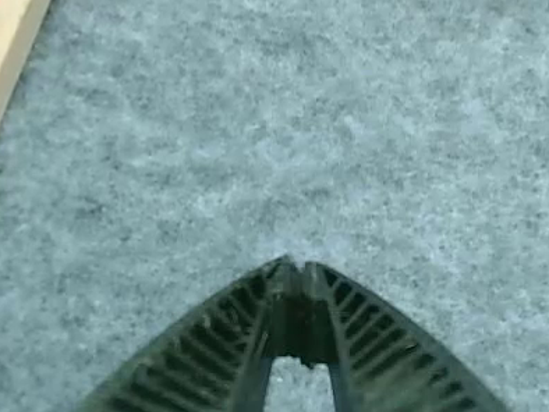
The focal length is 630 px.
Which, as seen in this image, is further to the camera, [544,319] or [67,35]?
[67,35]

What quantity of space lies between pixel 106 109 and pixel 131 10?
0.094 feet

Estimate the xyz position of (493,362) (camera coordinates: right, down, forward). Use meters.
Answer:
(0.050, 0.036, 0.143)

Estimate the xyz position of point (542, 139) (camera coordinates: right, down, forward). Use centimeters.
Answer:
(6.9, -1.7, 15.4)

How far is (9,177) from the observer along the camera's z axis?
16.0 centimetres

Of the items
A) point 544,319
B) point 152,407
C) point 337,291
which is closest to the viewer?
point 152,407

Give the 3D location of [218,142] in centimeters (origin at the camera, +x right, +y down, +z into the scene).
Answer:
(-1.4, -1.6, 15.9)

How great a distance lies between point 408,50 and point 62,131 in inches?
3.58

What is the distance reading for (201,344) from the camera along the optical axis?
0.101 m

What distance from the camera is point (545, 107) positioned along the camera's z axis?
0.513ft

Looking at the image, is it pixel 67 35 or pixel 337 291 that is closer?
pixel 337 291

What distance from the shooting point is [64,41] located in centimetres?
16.8

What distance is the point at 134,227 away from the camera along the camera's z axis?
0.155m

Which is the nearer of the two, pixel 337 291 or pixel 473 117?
pixel 337 291

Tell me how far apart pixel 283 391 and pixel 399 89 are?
0.079 meters

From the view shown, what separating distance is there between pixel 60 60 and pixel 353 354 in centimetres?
11.4

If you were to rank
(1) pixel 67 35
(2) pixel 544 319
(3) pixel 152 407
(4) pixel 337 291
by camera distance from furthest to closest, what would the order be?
1. (1) pixel 67 35
2. (2) pixel 544 319
3. (4) pixel 337 291
4. (3) pixel 152 407

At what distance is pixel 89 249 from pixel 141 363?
0.211ft

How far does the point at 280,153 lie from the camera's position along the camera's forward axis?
0.515 ft

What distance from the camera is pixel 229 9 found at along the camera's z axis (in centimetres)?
16.8

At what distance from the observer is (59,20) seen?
17.0 cm

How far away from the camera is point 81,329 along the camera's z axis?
0.150 m

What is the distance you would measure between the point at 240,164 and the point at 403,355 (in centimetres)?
7.5
